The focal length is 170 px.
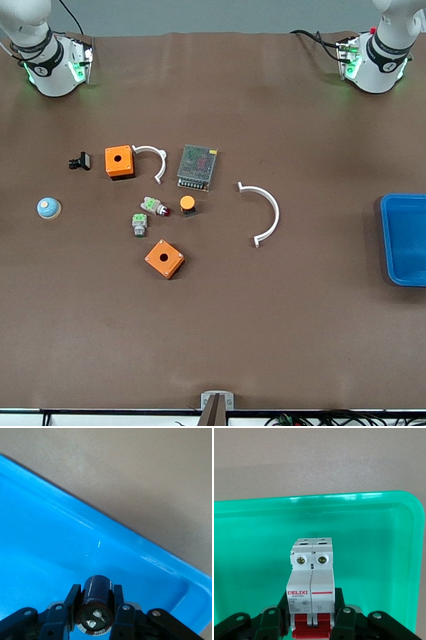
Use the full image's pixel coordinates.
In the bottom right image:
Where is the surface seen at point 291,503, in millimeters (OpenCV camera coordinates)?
(-35, -38, 213)

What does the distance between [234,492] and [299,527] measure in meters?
0.101

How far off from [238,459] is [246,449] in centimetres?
1.7

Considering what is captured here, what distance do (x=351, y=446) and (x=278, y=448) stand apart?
0.312ft

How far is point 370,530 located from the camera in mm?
242

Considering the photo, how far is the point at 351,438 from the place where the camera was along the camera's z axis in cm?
21.6

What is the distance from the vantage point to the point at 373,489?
229 mm

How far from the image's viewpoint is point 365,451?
0.218m

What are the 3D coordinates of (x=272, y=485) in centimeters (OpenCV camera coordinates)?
(-6.4, -6.5, 23.3)

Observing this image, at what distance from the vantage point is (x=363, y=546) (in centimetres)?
24.7

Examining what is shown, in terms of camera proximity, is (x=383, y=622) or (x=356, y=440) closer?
(x=383, y=622)

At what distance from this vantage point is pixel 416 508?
0.677ft

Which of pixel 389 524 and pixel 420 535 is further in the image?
pixel 389 524

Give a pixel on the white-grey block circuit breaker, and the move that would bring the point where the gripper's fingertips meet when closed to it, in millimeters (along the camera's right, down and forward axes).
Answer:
(311, 580), offset (-1, -24, -30)

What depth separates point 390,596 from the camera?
26.4cm

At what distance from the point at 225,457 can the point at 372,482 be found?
19.8 cm

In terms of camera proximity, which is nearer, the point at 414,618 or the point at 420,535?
the point at 420,535

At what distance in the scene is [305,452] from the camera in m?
0.222
